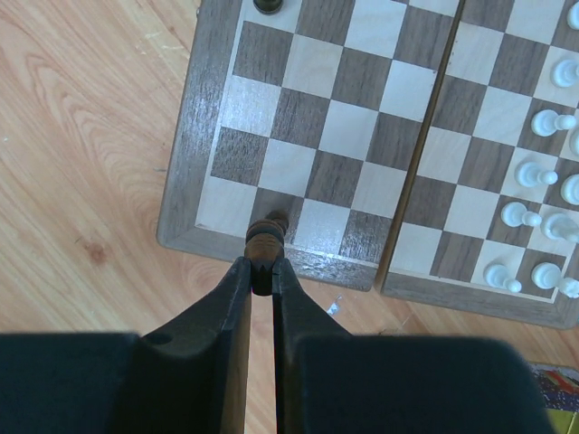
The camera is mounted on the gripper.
Q: The spot at pixel [90, 182] from the spot at pixel [131, 282], distance in centimetres?
A: ~7.5 cm
Q: What's the camera depth reading for the spot at pixel [236, 138] in centimetres?
A: ~23.4 cm
Q: What's the camera depth reading for the spot at pixel [90, 182] in centimetres?
A: ~25.8 cm
Q: For this image, determine the depth of the spot at pixel [468, 290]. Measure in centimetres.
A: ~26.3 cm
